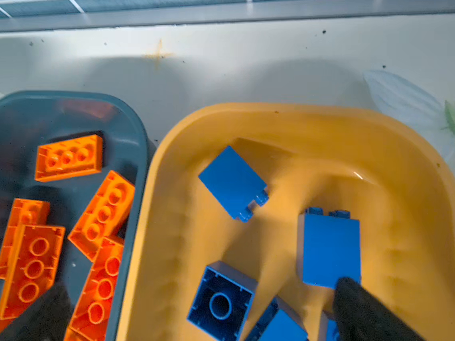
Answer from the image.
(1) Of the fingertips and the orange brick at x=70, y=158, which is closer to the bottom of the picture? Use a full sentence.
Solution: The fingertips are nearer the bottom of the picture than the orange brick at x=70, y=158.
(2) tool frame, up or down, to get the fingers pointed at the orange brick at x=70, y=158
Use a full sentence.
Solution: In gripper coordinates, the vertical direction toward the orange brick at x=70, y=158 is down.
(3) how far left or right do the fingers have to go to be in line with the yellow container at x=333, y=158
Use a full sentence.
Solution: The horizontal offset in the image from the tool tip to the yellow container at x=333, y=158 is 10.2 centimeters right.
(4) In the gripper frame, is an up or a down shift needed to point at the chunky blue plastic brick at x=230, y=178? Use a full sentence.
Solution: To aim directly at the chunky blue plastic brick at x=230, y=178, the end effector must shift, in its own frame, down.
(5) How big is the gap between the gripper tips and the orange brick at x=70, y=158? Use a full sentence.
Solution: Right now, the orange brick at x=70, y=158 is 20.6 centimeters from the gripper tips.
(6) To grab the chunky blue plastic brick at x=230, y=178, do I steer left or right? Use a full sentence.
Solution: With the gripper as reference, the chunky blue plastic brick at x=230, y=178 sits to the right.
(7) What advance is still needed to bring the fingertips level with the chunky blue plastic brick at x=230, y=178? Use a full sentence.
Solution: Only counting the approach direction, the chunky blue plastic brick at x=230, y=178 is forward of the fingertip plane by 9.6 centimeters.
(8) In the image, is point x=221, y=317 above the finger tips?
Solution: No.
